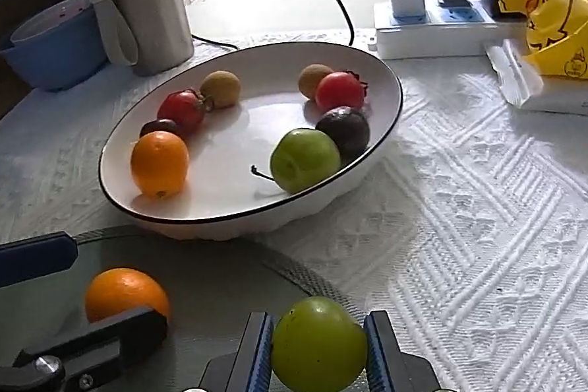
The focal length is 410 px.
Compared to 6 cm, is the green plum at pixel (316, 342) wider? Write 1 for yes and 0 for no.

0

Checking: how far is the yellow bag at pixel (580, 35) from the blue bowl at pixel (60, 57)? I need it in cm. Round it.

46 cm

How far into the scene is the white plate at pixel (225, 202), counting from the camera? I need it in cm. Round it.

20 cm

